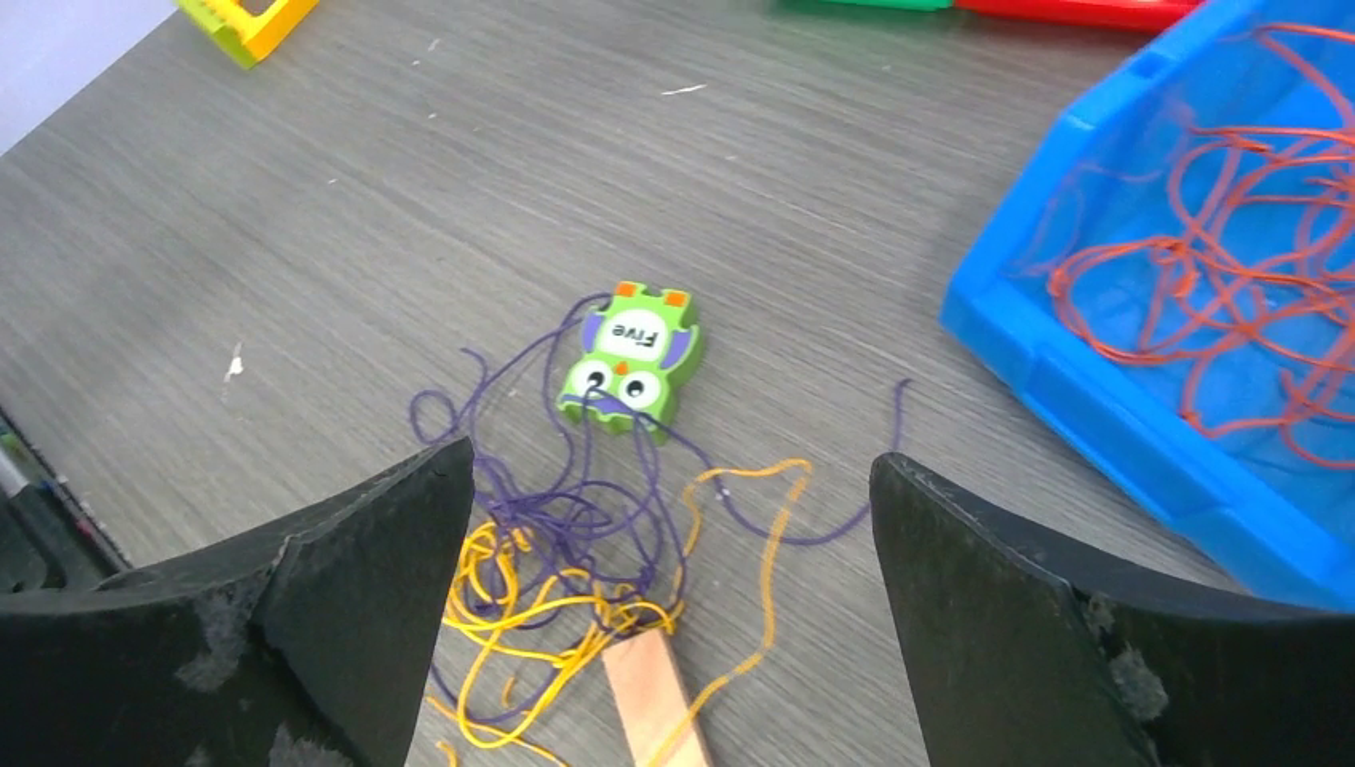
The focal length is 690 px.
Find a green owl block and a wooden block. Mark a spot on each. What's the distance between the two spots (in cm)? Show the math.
Green owl block: at (641, 334), depth ~ 31.2 cm
Wooden block: at (646, 691), depth ~ 25.2 cm
Offset across the image ~ 13.5 cm
Depth offset = 31.2 - 25.2 = 6.0 cm
Distance = sqrt(offset across the image**2 + depth offset**2) = sqrt(13.5**2 + 6.0**2) = 14.8 cm
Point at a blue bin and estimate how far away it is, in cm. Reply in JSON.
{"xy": [1234, 494], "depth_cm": 20.6}
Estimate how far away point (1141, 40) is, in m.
0.35
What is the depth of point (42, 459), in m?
0.37
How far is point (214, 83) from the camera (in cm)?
48.7
